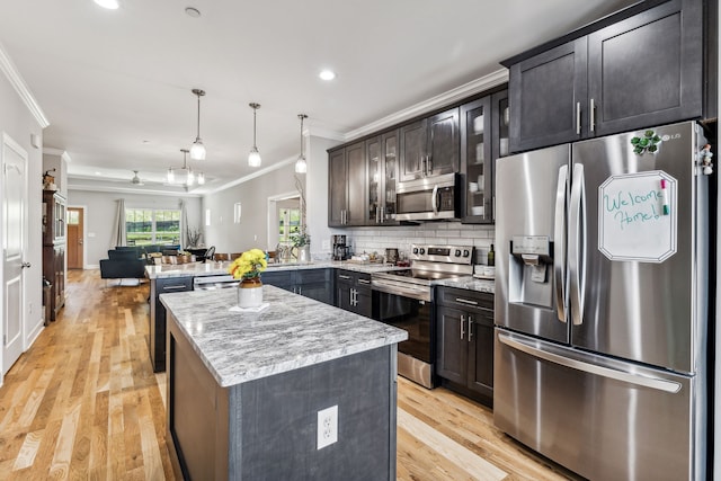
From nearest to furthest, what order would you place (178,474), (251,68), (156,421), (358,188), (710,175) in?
(710,175), (178,474), (156,421), (251,68), (358,188)

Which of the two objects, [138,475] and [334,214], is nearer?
[138,475]

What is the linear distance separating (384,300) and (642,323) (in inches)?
80.8

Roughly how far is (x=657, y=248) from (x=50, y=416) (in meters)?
3.64

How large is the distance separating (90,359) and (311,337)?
132 inches

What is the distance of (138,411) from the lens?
2.52m

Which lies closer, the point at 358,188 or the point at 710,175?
the point at 710,175

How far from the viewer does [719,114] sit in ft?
5.00

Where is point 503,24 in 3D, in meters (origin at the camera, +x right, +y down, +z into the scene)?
(0.91, -1.38, 2.32)

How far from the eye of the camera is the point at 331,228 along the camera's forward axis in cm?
494

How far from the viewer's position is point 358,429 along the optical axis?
1.29 metres

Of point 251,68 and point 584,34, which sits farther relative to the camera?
point 251,68

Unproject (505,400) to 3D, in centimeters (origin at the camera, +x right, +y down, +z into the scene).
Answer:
(88, 97, 220)

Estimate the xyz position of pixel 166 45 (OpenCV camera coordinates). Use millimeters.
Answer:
(-1404, -1408, 2619)

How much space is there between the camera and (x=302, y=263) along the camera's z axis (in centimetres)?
431

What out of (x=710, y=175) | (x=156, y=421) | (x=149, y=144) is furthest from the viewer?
(x=149, y=144)

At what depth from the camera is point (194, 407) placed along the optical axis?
4.94ft

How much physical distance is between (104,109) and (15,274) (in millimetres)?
1929

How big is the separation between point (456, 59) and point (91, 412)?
3651mm

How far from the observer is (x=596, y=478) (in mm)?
1771

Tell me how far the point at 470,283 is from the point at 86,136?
567 centimetres

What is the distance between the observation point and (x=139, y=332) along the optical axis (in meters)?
4.41

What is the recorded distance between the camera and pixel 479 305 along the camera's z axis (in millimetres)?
2576
